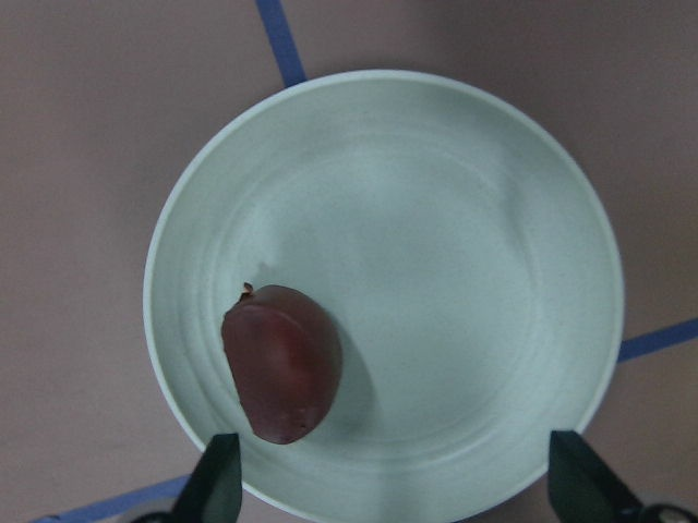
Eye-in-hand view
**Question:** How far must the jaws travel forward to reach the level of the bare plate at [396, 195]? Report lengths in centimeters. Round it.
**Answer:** 7 centimeters

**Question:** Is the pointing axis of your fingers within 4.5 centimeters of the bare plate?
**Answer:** Nope

